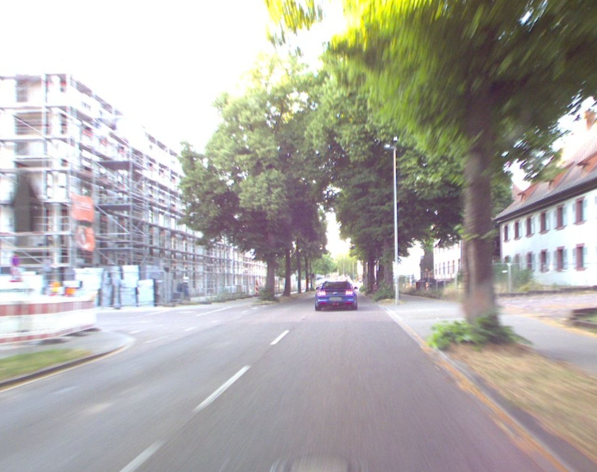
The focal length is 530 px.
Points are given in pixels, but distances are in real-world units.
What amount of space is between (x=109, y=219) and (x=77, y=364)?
1378 inches

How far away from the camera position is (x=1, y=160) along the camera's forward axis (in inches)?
1429

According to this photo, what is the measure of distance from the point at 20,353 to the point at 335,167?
29.4 meters

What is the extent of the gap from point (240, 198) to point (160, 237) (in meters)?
20.2

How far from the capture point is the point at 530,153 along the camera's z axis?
1529 centimetres

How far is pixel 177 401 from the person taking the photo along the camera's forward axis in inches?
258

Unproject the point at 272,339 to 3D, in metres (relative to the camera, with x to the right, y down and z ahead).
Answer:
(-0.57, 2.47, 12.77)

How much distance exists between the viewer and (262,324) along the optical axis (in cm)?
1743

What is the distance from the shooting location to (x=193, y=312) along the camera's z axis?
25.9 metres

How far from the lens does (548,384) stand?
6208mm

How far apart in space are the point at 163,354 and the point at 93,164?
3367 cm

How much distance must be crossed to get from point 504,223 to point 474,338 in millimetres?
44324

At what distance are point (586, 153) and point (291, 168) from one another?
72.3 ft

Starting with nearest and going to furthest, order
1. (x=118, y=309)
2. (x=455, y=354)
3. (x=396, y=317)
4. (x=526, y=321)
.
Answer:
(x=455, y=354) → (x=526, y=321) → (x=396, y=317) → (x=118, y=309)

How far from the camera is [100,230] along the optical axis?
42131mm

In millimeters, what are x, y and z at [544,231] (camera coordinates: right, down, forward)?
(18890, -311, 39310)

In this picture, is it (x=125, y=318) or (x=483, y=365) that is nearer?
(x=483, y=365)

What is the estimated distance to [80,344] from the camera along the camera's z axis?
13.2 meters

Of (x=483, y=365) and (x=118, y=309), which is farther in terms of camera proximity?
(x=118, y=309)

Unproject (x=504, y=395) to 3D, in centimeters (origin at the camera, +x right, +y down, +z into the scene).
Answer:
(242, 184, 596)

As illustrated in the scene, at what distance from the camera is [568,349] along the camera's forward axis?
917cm

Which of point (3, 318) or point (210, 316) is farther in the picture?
point (210, 316)

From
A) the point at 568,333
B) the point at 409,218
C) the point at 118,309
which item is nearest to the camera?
the point at 568,333
